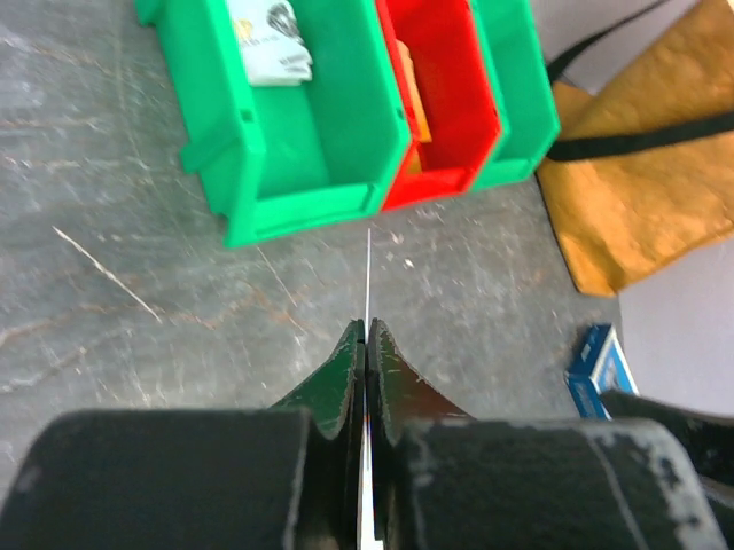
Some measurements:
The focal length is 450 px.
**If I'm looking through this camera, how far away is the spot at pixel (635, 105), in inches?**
Maybe 18.3 in.

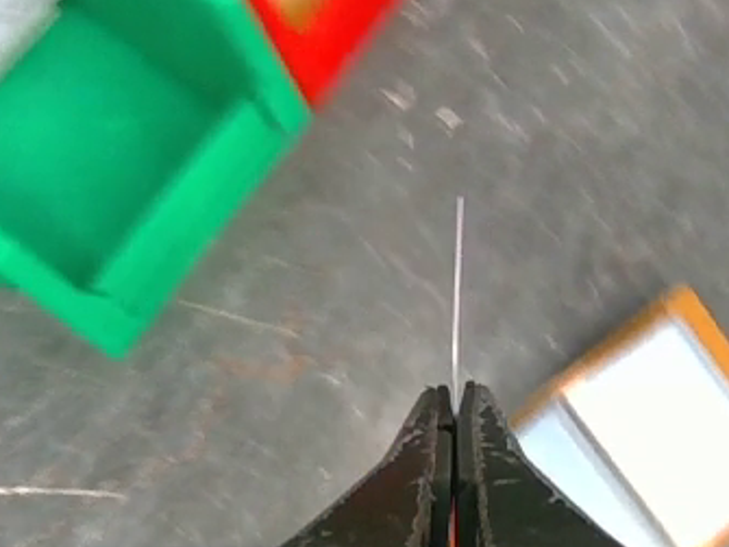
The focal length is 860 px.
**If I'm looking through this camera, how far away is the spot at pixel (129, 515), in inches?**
Maybe 12.9 in.

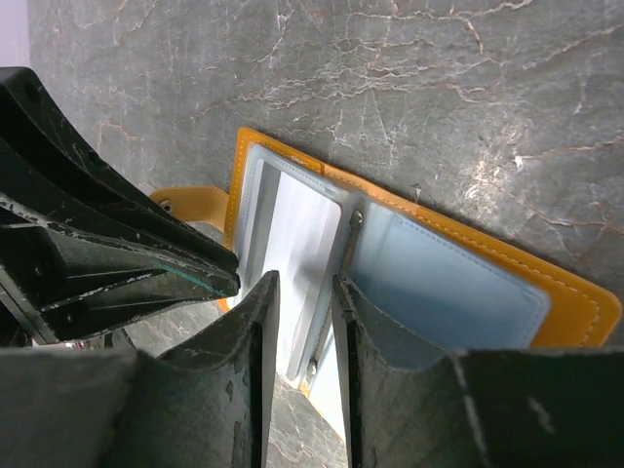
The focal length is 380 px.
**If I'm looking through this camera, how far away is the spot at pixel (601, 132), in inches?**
Maybe 3.6 in.

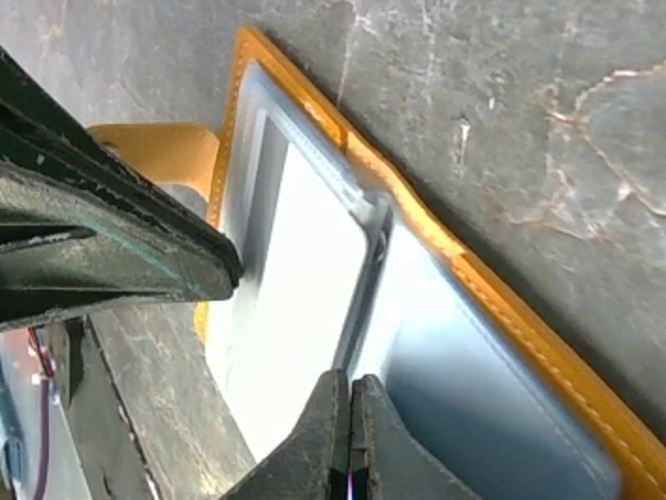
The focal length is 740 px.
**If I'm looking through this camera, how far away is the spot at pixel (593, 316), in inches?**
Maybe 4.2 in.

